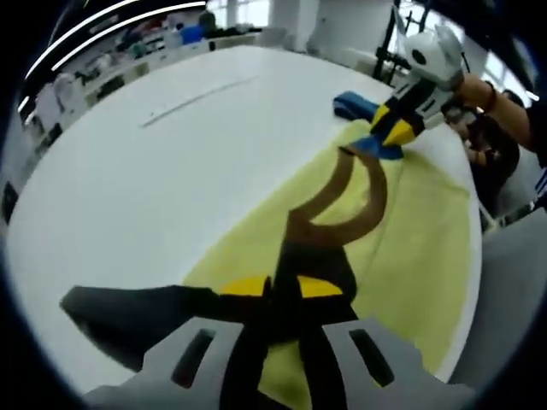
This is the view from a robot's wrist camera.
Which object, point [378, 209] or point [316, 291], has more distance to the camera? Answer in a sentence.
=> Point [378, 209] is farther.
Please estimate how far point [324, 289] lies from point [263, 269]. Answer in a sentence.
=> The distance is about 47 mm.
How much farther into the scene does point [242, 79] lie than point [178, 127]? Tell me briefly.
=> Just about 122 mm.
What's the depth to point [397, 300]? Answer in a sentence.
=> Point [397, 300] sits about 111 mm away.
